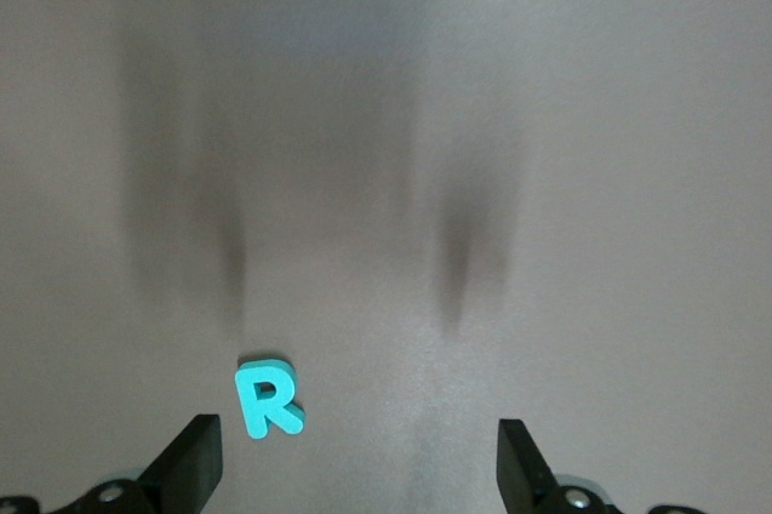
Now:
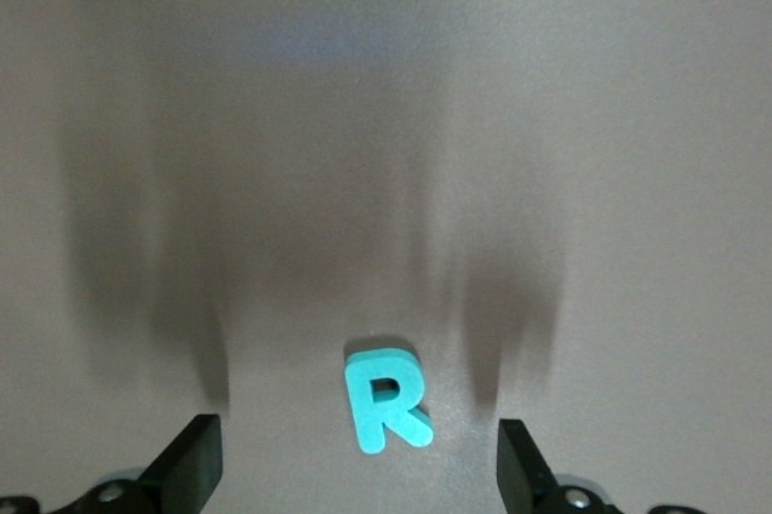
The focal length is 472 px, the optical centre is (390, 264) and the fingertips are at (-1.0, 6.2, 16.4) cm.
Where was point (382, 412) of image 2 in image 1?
[263, 407]
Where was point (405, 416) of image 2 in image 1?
[281, 410]
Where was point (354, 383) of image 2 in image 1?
[242, 385]
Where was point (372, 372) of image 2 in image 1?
[256, 377]
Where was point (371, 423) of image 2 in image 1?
[256, 416]
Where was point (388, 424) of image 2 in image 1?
[269, 416]
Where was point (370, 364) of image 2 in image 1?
[254, 371]
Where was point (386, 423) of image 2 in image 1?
[267, 415]
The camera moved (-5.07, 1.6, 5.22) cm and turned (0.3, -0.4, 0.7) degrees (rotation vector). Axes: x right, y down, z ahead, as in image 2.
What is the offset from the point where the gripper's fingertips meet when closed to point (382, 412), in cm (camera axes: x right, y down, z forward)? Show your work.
In image 1: (263, 407)
Lens distortion: small
Without the rotation = (263, 407) rotated by (-0.3, 0.4, -0.7) degrees = (268, 411)
Disparity in x = 268 - 382 = -114 px
Pixels from centre = 268 - 390 = -122 px
Depth = (focal length × move right - pixels from centre × move ahead) / disparity = (472 × (-5.07) - (-122) × 5.22) / (-114) = (-2393.04 - (-636.84)) / (-114) = -1756.2 / (-114) = 15.4 cm
Right of the camera = (x - centre x) × depth / focal length = (382 - 390) × 15.4 / 472 = -0.3 cm
Down from the camera = (y - centre y) × depth / focal length = (412 - 264) × 15.4 / 472 = 4.8 cm
Offset = (right, down, depth) - fingertips = (-0.3, 4.8, 15.4) - (-1.0, 6.2, 16.4) = (0.7, -1.4, -1.0) cm
Would the fingertips close on that exact spot? maybe
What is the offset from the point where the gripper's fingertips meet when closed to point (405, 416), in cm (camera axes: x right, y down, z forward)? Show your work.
In image 1: (281, 410)
Lens distortion: small
Without the rotation = (281, 410) rotated by (-0.3, 0.4, -0.7) degrees = (286, 414)
Disparity in x = 286 - 405 = -119 px
Pixels from centre = 286 - 390 = -104 px
Depth = (focal length × move right - pixels from centre × move ahead) / disparity = (472 × (-5.07) - (-104) × 5.22) / (-119) = (-2393.04 - (-542.88)) / (-119) = -1850.16 / (-119) = 15.5 cm
Right of the camera = (x - centre x) × depth / focal length = (405 - 390) × 15.5 / 472 = 0.5 cm
Down from the camera = (y - centre y) × depth / focal length = (416 - 264) × 15.5 / 472 = 5.0 cm
Offset = (right, down, depth) - fingertips = (0.5, 5.0, 15.5) - (-1.0, 6.2, 16.4) = (1.5, -1.2, -0.9) cm
Would the fingertips close on that exact spot? maybe
